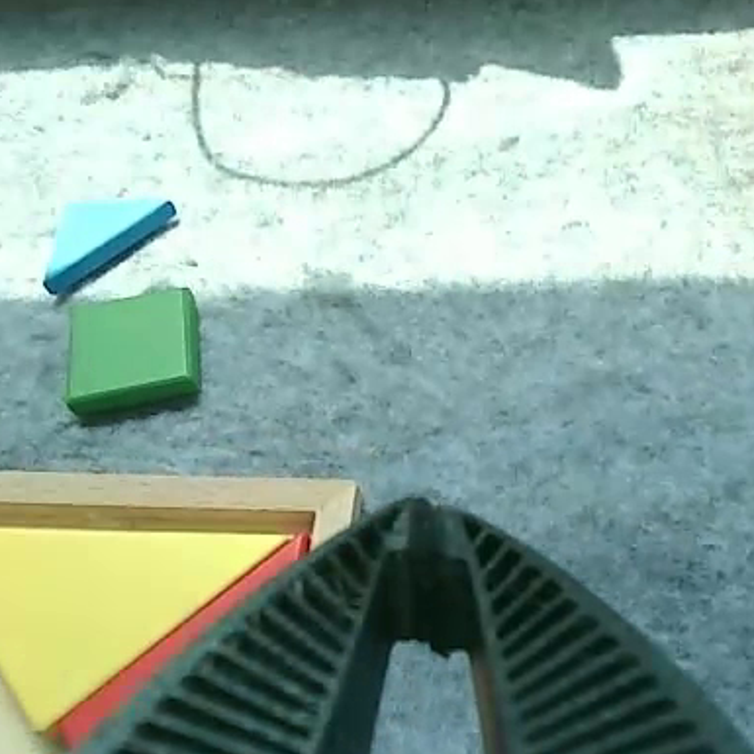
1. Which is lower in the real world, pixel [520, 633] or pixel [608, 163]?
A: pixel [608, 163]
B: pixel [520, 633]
A: pixel [608, 163]
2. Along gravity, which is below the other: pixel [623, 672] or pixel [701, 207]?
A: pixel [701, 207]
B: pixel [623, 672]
A: pixel [701, 207]
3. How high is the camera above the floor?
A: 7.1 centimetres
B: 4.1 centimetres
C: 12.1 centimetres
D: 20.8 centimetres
D: 20.8 centimetres
